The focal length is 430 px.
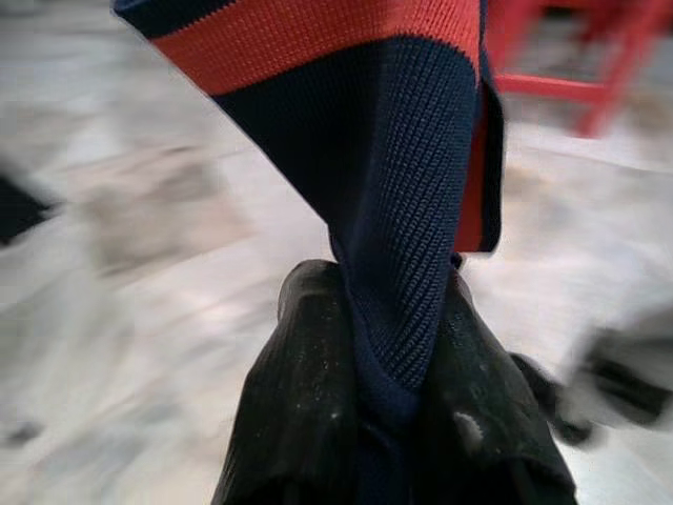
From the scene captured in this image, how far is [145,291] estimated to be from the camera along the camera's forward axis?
0.83 meters

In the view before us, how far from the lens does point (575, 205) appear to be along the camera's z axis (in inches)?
35.09

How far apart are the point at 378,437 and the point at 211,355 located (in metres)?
0.78

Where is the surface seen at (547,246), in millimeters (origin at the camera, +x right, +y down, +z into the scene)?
(417, -15, 854)

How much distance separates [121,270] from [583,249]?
36.43 inches

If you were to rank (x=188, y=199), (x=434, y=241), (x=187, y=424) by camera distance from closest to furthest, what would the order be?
(x=434, y=241), (x=187, y=424), (x=188, y=199)

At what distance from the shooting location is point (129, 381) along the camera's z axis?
0.78 m

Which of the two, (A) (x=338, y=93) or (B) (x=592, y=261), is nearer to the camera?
(A) (x=338, y=93)

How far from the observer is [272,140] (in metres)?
0.08

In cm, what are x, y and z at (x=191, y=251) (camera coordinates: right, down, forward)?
(-29.8, -0.4, 85.9)

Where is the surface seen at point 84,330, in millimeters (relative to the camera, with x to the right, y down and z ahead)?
(-486, 146, 808)

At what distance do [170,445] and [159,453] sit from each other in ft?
0.07

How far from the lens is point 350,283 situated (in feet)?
0.23

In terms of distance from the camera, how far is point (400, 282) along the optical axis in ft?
0.20

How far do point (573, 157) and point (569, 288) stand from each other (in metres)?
0.32

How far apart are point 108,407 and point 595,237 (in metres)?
0.99

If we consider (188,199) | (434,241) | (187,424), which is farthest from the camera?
(188,199)

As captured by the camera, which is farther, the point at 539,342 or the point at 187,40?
the point at 539,342

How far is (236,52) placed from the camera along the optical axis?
0.07 metres

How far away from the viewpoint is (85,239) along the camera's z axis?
34.58 inches

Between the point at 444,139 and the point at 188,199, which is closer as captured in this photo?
the point at 444,139

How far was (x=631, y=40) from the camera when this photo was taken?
80.4 cm

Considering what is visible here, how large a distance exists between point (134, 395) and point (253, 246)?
1.139 ft
